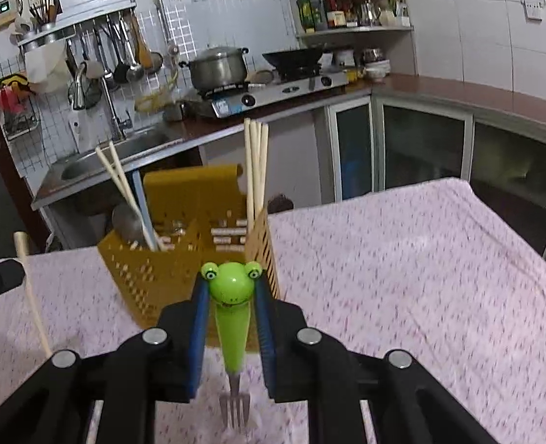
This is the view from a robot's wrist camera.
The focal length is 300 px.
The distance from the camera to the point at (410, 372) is 2.6 in.
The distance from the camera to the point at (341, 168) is 56.2 in.
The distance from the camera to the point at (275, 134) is 47.6 in.
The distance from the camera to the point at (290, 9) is 60.5 in.
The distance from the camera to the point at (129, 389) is 2.2 in.
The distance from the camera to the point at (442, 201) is 17.3 in.
